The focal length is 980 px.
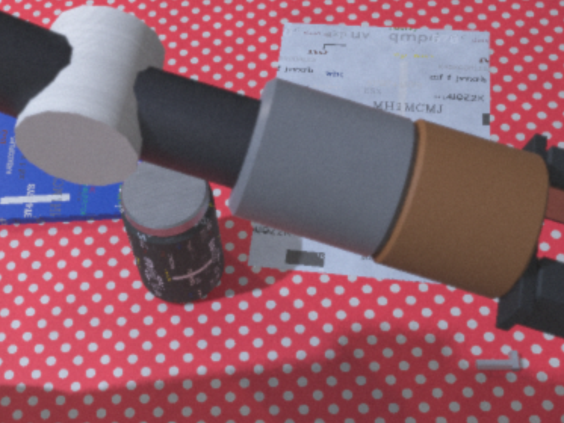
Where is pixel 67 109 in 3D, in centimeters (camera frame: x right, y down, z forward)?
(-8.4, -4.0, 37.9)

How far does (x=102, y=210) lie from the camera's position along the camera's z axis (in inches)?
35.96

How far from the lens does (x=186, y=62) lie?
102.2 cm

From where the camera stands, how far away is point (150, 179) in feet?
2.585

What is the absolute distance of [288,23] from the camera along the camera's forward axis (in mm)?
1045

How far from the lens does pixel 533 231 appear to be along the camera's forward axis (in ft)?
1.322

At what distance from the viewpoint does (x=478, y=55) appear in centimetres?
101.1

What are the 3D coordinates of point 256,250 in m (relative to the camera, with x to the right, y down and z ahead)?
(-0.024, 0.035, 0.898)

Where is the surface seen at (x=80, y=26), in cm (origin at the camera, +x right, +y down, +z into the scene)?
(-8.4, -7.8, 40.3)

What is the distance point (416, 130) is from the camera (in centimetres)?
41.7

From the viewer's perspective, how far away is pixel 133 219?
2.524 feet

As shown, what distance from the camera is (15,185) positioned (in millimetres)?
932
